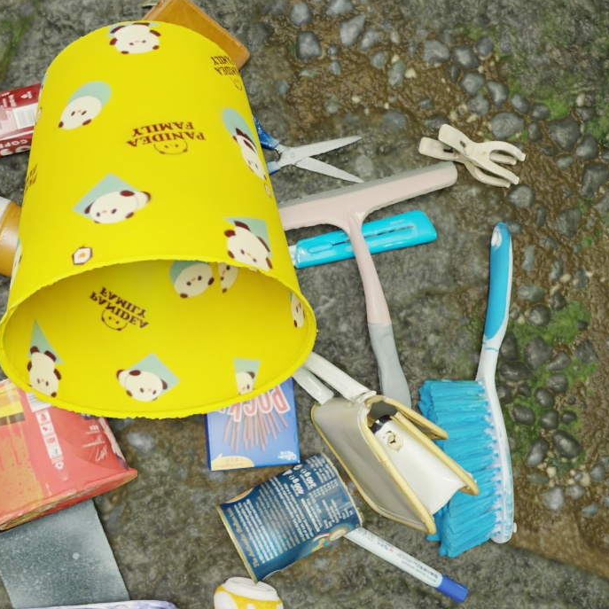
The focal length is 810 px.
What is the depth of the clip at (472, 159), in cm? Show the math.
Edge pixels: (418, 148), (519, 179)
Actual size across the line of sight ≈ 10.6 cm
Size in pixels = √((519 - 418)² + (179 - 148)²) = 106 px
Distance = focal length · actual size / size in pixels = 810 · 10.6 / 106 = 81.0 cm
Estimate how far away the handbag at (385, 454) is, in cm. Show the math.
Edge pixels: (292, 375), (436, 532)
Actual size across the line of sight ≈ 18.4 cm
Size in pixels = √((436 - 292)² + (532 - 375)²) = 213 px
Distance = focal length · actual size / size in pixels = 810 · 18.4 / 213 = 70.0 cm
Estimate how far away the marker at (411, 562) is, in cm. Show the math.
Edge pixels: (351, 531), (466, 597)
Actual size across the line of sight ≈ 12.4 cm
Size in pixels = √((466 - 351)² + (597 - 531)²) = 133 px
Distance = focal length · actual size / size in pixels = 810 · 12.4 / 133 = 75.5 cm
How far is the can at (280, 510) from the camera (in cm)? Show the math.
Edge pixels: (234, 545), (345, 487)
Actual size across the line of sight ≈ 11.2 cm
Size in pixels = √((345 - 234)² + (545 - 487)²) = 125 px
Distance = focal length · actual size / size in pixels = 810 · 11.2 / 125 = 72.6 cm
